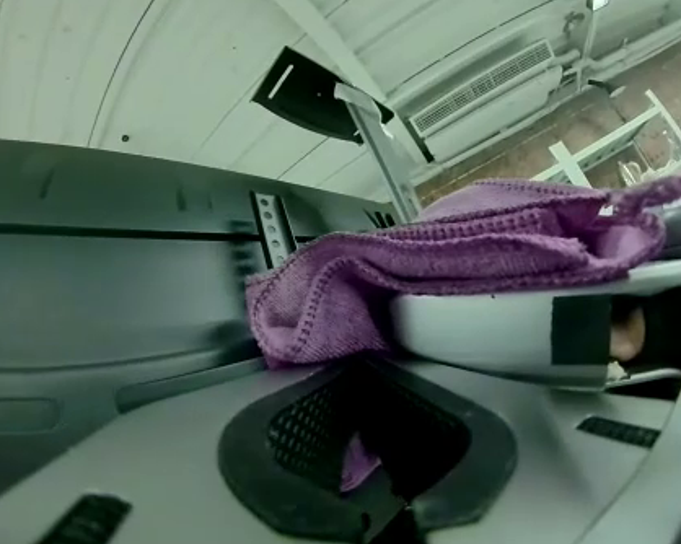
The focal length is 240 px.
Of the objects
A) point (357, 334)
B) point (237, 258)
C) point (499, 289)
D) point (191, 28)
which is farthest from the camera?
point (191, 28)

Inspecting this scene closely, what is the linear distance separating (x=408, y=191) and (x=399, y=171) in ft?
0.110

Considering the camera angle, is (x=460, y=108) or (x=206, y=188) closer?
(x=206, y=188)

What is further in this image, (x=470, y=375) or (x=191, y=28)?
(x=191, y=28)

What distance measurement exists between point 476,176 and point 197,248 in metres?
2.529

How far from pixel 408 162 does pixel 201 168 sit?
8.109 feet

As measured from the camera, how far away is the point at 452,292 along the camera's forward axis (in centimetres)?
8.0

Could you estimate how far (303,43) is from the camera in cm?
100.1

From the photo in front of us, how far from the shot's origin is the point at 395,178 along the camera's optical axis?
0.903 ft

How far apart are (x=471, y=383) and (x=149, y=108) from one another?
180.5 cm

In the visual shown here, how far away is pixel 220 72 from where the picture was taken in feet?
3.352

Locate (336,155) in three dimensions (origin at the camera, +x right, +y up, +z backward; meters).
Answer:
(-0.043, 1.051, -2.062)

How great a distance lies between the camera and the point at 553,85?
128.5 centimetres

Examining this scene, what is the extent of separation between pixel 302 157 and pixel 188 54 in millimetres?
1201

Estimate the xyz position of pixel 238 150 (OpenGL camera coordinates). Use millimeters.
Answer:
(-781, 897, -1644)

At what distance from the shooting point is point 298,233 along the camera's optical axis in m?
0.290

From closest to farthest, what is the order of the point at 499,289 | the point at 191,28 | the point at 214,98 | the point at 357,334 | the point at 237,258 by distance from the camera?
the point at 499,289 < the point at 357,334 < the point at 237,258 < the point at 191,28 < the point at 214,98

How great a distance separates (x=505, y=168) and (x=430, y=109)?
1.010 m

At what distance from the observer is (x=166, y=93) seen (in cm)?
100.9

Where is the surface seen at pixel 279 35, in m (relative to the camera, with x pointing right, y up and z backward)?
(-0.338, 1.218, -0.917)

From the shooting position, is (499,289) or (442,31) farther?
(442,31)

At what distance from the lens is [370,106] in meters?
0.307

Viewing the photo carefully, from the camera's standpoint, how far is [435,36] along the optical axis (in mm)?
1088
